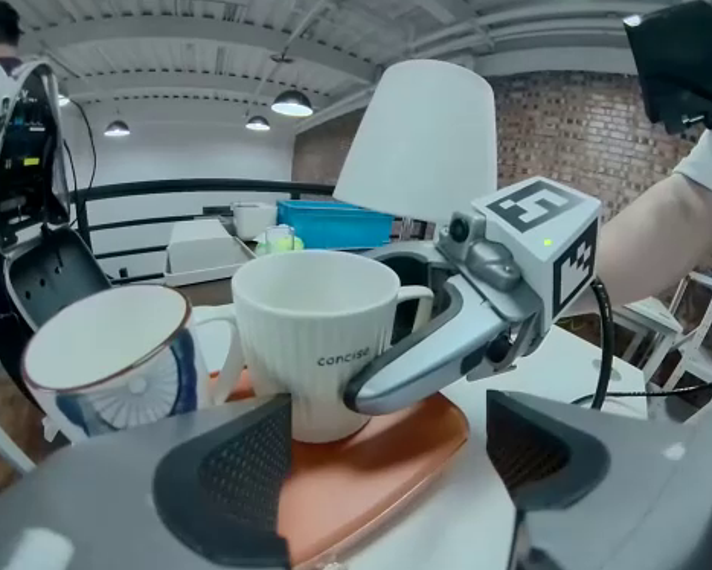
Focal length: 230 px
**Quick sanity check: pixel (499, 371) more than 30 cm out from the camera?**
No

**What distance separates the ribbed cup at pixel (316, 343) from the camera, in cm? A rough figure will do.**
9 cm

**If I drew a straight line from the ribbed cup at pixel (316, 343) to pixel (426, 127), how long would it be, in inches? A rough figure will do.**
9 in

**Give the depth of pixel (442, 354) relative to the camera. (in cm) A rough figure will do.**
10 cm

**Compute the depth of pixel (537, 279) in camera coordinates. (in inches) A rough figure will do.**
4 in

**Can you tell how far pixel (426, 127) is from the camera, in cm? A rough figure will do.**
19 cm

